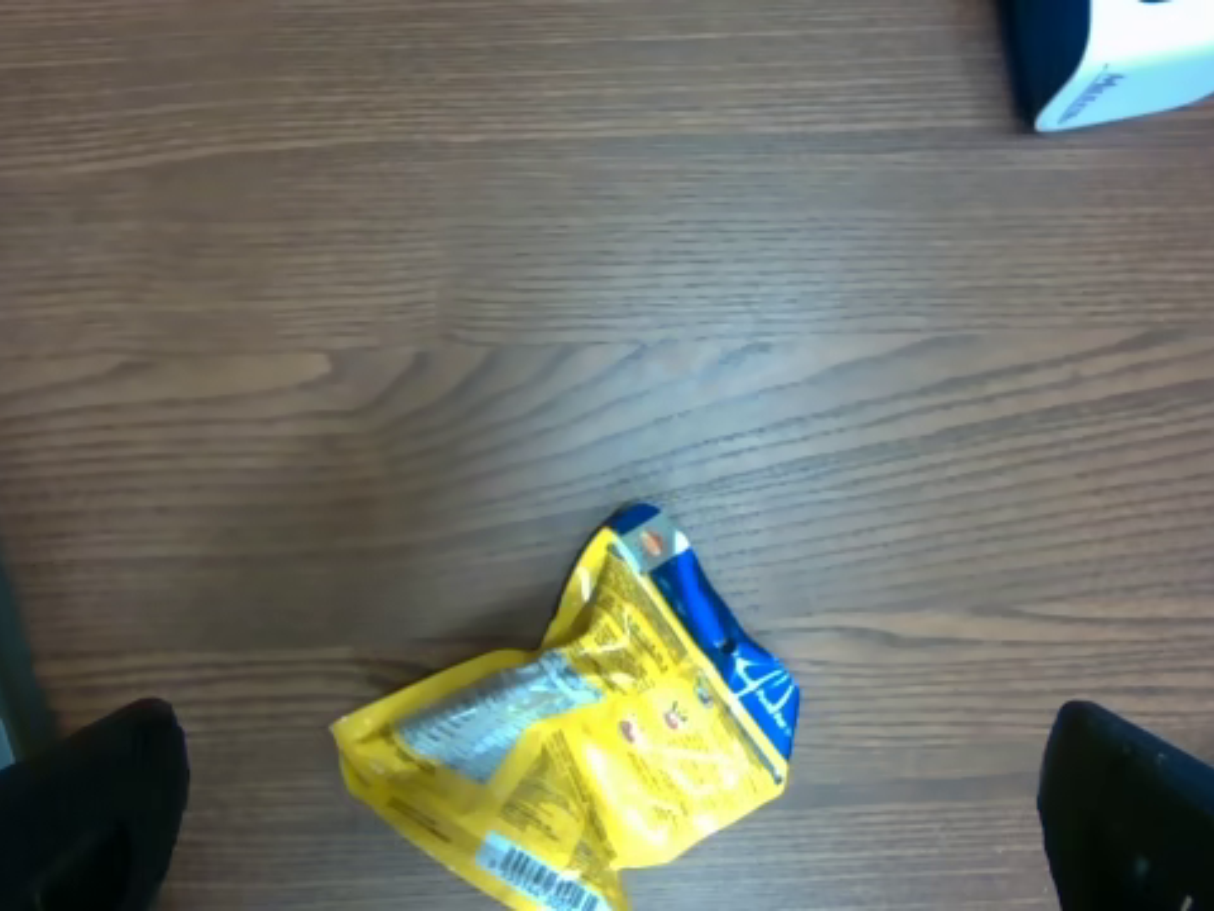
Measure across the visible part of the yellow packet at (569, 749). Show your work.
Physical size ≈ 14.8 cm
Edges: (430, 855), (739, 622)
Size in the image = √((739 − 430)² + (855 − 622)²) = 387 px
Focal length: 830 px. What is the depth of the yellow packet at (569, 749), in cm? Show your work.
Depth = focal length × physical size / size in the image = 830 × 14.8 / 387 = 31.7 cm
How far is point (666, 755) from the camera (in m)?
0.332
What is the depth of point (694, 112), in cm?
35.7
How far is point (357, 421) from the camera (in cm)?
34.6
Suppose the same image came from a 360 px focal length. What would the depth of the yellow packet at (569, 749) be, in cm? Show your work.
Depth = focal length × physical size / size in the image = 360 × 14.8 / 387 = 13.8 cm
